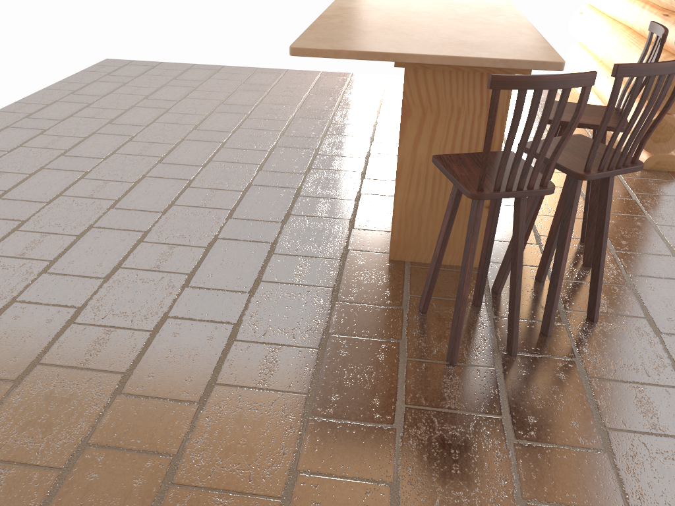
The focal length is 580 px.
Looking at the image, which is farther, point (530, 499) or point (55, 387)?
point (55, 387)

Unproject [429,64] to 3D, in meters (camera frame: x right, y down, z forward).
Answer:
(0.43, -0.89, 2.74)

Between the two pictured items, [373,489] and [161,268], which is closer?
[373,489]

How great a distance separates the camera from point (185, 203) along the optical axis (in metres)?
4.05

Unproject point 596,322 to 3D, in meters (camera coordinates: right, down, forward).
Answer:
(1.32, 0.36, 2.99)

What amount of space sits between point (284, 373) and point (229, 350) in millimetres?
307

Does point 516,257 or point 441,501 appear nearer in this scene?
point 441,501

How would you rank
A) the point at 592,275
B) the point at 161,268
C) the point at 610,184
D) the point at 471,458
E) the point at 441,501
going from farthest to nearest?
the point at 161,268
the point at 592,275
the point at 610,184
the point at 471,458
the point at 441,501

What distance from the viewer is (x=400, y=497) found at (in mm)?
2077

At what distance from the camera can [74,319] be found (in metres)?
2.90

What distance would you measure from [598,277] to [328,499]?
1.72 meters

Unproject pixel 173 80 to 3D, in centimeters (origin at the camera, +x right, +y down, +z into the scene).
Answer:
(-190, -201, 680)

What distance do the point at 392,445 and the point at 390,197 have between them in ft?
7.42

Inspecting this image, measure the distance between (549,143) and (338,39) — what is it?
1144 mm

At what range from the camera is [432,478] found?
215 centimetres

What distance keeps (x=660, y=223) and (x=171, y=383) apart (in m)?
3.34

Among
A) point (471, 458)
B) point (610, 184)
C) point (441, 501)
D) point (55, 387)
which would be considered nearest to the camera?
point (441, 501)

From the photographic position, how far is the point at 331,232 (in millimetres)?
3741

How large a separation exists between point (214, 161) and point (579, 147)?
2897 mm

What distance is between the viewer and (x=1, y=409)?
2382 mm

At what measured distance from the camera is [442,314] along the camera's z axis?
3.02 metres

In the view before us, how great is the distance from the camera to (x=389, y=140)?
5.23 m

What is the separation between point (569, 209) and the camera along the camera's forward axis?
8.68 feet
